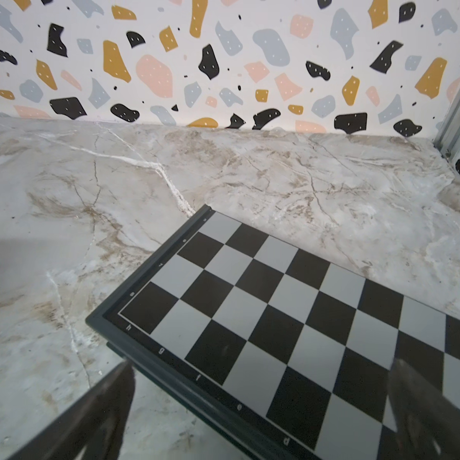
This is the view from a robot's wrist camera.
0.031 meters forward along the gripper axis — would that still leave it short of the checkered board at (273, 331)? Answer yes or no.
Yes.
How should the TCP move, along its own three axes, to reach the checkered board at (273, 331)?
Right by 0.006 meters, then down by 0.039 meters, then forward by 0.057 meters.
